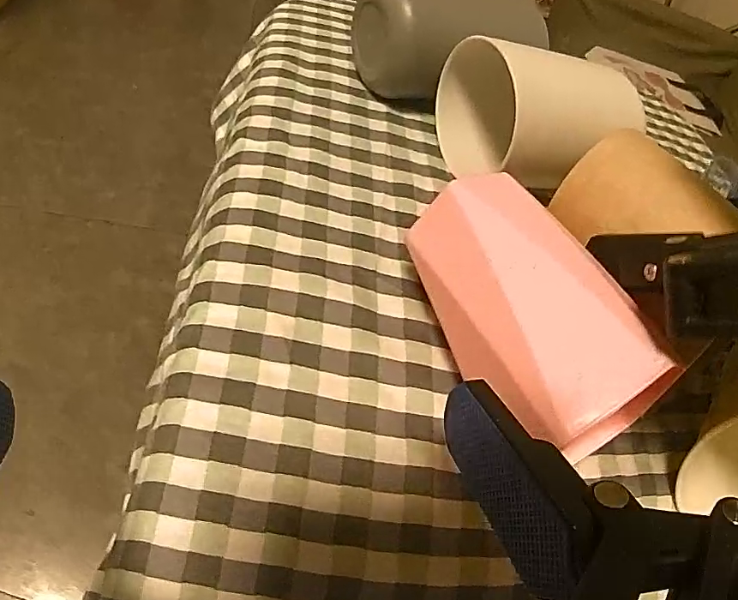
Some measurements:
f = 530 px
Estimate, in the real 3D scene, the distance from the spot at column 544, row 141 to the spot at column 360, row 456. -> Taking depth into account, the spot at column 544, row 141 and the spot at column 360, row 456 are 5.8 inches apart.
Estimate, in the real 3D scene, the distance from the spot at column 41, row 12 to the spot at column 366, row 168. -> Taking depth into account, the spot at column 41, row 12 and the spot at column 366, row 168 are 56.5 inches apart.
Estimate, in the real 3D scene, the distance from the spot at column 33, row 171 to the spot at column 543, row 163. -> Taking depth into account, the spot at column 33, row 171 and the spot at column 543, row 163 are 35.4 inches apart.
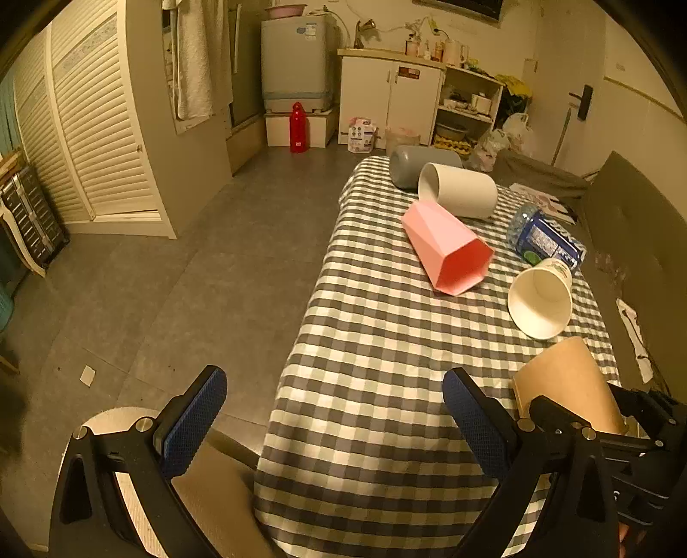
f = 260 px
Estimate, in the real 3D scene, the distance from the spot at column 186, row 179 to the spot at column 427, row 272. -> Taking depth into account, the spot at column 186, row 179 and the spot at column 427, row 272 are 47.8 inches apart.
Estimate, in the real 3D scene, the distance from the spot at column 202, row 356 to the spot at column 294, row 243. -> Taking depth into account, the spot at column 202, row 356 and the spot at column 294, row 243 are 22.2 inches apart.
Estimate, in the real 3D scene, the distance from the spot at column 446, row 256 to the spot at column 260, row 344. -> Taking depth into account, the spot at column 446, row 256 and the spot at column 260, row 344 are 26.2 inches apart.
